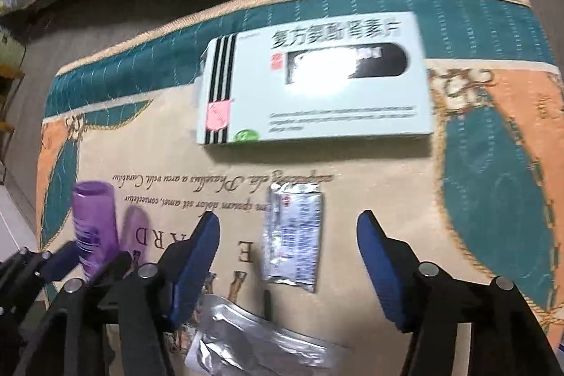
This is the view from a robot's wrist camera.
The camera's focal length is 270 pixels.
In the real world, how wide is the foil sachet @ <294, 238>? Approximately 0.032 metres.
